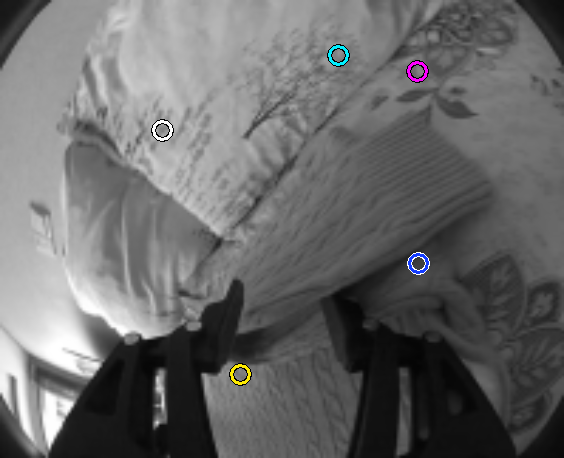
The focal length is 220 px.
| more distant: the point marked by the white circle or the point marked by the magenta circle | The point marked by the white circle. |
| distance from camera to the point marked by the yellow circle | 18.2 cm. |
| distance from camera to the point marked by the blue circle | 8.6 cm. |
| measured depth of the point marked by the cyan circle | 13.5 cm. |
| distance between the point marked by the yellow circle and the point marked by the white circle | 27.2 cm. |
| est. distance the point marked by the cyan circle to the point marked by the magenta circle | 7.0 cm. |
